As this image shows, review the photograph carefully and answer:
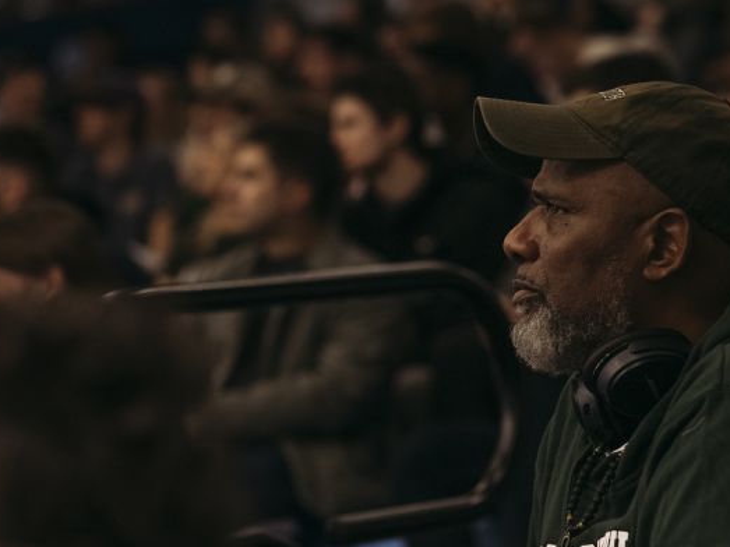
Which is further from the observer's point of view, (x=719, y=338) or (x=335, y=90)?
(x=335, y=90)

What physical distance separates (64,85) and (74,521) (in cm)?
883

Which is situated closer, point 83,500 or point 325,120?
point 83,500

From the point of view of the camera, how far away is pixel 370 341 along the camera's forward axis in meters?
4.36

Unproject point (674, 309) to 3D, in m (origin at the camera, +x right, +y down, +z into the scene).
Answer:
(0.37, 0.04, 2.23)

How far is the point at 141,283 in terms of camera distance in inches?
224

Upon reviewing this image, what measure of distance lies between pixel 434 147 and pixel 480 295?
6.44 ft

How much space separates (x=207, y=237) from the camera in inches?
222

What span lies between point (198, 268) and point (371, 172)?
0.60 meters

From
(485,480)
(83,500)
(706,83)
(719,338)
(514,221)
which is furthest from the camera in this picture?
(706,83)

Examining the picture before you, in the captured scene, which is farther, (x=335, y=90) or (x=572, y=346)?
(x=335, y=90)

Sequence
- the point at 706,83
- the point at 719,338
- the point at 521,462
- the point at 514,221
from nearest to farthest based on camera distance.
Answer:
the point at 719,338 < the point at 521,462 < the point at 514,221 < the point at 706,83

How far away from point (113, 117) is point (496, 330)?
479 cm

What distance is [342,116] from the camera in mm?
5363

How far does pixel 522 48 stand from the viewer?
7850 millimetres

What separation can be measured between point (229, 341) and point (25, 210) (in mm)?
756

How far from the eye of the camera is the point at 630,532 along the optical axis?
2.01 metres

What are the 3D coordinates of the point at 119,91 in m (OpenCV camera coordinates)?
(-1.07, -0.79, 8.13)

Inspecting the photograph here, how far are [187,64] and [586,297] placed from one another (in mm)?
10025

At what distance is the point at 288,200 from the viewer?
185 inches

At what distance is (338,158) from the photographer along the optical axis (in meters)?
4.86

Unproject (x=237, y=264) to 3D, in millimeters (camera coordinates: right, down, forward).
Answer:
(-323, -23, 4754)

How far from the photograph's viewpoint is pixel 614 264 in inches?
88.1
